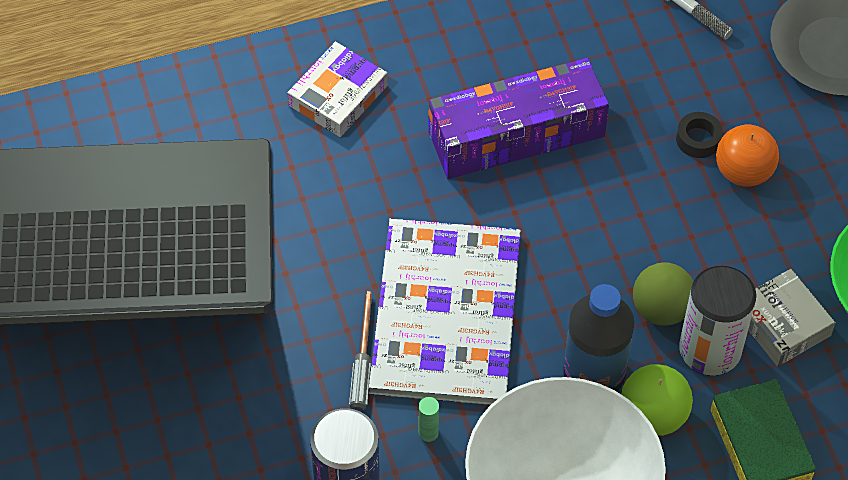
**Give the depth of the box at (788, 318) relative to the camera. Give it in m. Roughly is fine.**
2.3

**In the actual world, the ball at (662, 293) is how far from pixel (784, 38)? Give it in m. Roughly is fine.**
0.4

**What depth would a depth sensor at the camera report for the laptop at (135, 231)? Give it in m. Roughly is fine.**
2.3

